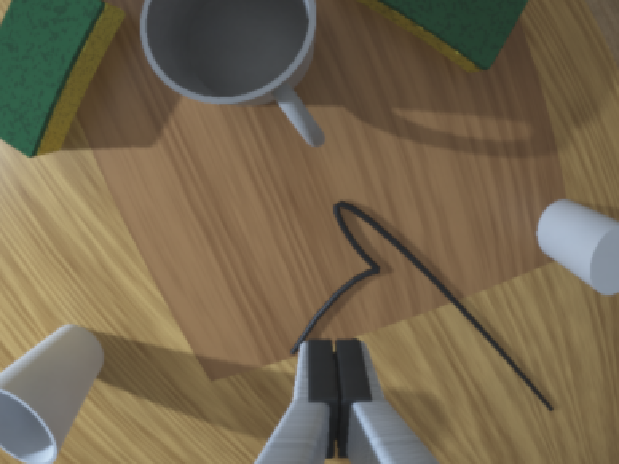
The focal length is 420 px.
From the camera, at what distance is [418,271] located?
11.38 inches

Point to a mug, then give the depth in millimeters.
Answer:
(233, 31), 240 millimeters

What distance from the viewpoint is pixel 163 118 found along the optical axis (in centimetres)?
25.9

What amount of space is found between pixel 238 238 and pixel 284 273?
1.59 inches

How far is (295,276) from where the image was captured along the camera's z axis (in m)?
0.290

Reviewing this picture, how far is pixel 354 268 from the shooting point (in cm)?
28.8

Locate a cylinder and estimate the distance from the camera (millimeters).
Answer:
(591,246), 214 millimeters

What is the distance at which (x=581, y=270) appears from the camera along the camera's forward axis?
22.4 cm

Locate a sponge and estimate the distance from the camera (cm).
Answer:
[442, 0], 21.0 cm

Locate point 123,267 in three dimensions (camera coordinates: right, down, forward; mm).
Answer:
(-138, 25, 289)

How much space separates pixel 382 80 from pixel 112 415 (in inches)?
14.15

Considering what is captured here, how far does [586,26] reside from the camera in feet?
0.774

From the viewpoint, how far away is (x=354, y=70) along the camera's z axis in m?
0.251

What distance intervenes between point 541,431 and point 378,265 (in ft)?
0.841

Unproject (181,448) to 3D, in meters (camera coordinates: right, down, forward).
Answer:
(-0.120, 0.202, 0.340)

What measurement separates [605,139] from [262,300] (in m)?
0.290

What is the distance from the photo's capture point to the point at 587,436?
34.3 centimetres

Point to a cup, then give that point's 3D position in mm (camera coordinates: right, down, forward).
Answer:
(43, 391), at (-173, 102, 219)
